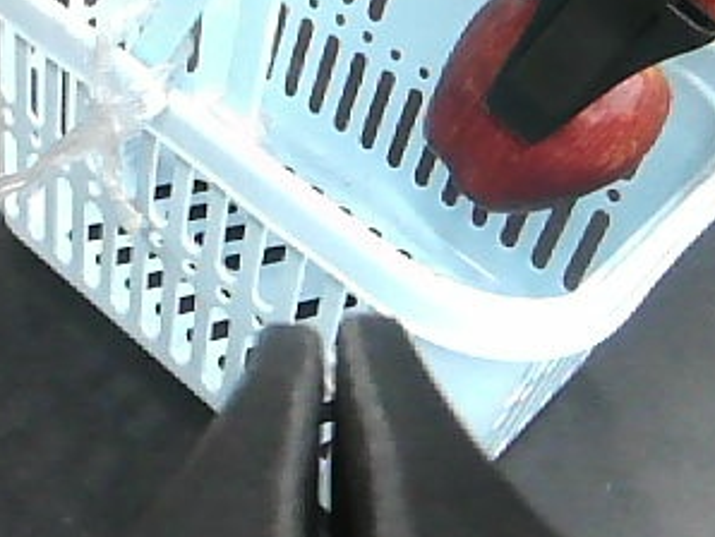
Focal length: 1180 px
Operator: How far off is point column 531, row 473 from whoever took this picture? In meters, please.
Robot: 0.481 meters
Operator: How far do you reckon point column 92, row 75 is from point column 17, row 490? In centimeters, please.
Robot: 15.4 centimeters
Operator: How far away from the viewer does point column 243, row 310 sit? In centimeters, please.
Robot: 40.7 centimeters
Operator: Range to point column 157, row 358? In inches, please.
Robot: 17.9 inches
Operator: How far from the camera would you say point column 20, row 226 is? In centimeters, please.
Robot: 46.5 centimeters
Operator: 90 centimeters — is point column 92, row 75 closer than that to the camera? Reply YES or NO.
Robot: YES
